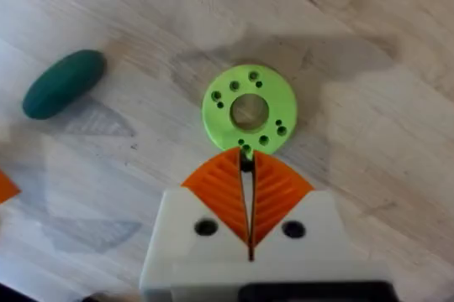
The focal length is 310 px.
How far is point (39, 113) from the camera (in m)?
0.278
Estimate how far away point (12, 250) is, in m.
0.357
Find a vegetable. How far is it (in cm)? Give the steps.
Pixel: (64, 83)
Edges: (24, 111), (102, 54)
Span in the image = √((102 - 24)² + (111 - 54)²) = 97 px
Physical span ≈ 8.8 cm
Distance from the camera = focal length · physical span / span in the image = 310 · 8.8 / 97 = 28.1 cm
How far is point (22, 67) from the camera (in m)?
0.295
